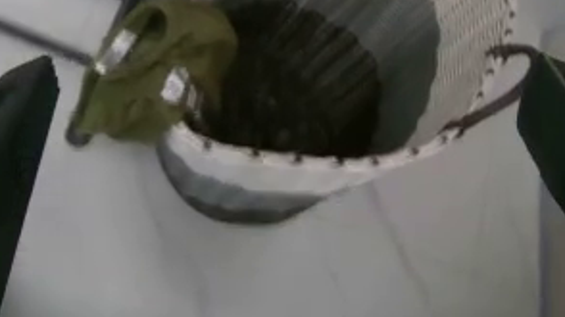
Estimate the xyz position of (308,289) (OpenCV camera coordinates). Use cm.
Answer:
(3.8, 20.8, 104.0)

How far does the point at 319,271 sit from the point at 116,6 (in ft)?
1.85

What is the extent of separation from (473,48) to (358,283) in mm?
471

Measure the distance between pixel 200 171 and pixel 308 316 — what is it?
1.527 ft

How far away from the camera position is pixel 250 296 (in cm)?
99.9

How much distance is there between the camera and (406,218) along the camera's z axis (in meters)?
1.14

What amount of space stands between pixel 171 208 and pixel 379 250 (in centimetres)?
37.0

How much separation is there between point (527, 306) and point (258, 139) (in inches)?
23.22

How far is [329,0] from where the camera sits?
966 mm

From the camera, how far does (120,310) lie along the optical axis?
92.1cm

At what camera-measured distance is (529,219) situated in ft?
4.08

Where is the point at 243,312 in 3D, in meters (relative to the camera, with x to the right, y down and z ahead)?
(-0.064, 0.235, 0.989)

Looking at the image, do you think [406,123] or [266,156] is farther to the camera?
[406,123]

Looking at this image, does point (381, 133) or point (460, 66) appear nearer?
point (460, 66)

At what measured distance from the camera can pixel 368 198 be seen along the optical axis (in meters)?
1.12

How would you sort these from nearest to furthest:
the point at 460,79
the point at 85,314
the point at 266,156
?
the point at 266,156, the point at 460,79, the point at 85,314

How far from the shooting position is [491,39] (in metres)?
0.74

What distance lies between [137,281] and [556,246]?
2.540ft

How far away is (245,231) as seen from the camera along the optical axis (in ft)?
3.34

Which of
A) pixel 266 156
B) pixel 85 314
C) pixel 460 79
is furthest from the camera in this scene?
pixel 85 314

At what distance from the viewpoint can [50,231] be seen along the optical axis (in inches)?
35.78

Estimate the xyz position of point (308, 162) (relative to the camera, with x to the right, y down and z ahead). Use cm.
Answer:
(2.2, 0.2, 58.1)

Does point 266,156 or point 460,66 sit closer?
point 266,156
